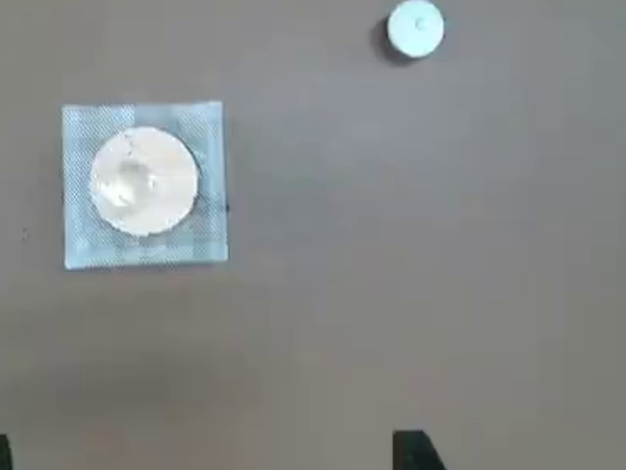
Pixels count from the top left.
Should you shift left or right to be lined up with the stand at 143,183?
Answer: Left.
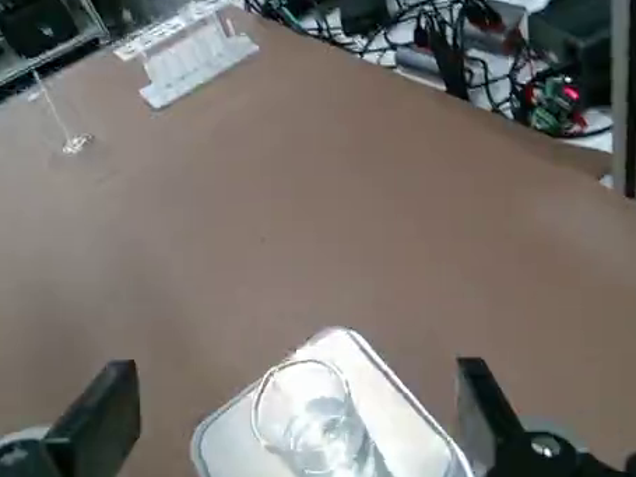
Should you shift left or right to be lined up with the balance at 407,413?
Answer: Right.
